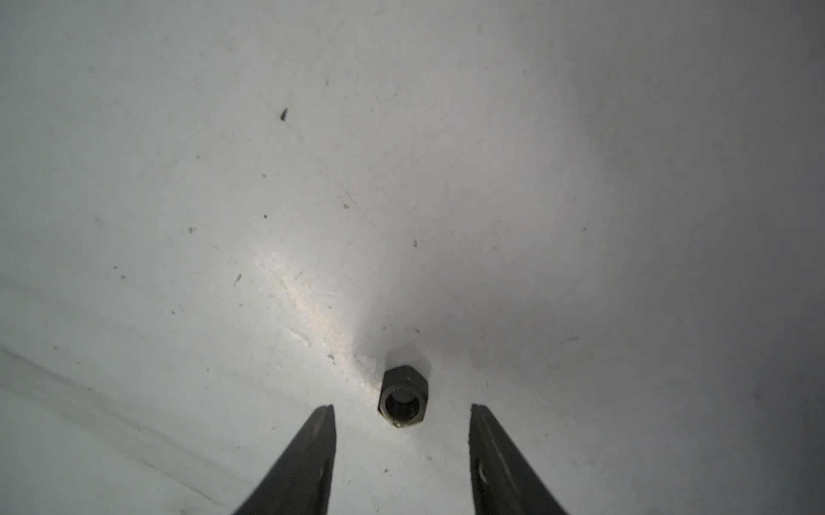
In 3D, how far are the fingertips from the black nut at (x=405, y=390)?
1.3 centimetres from the fingertips.
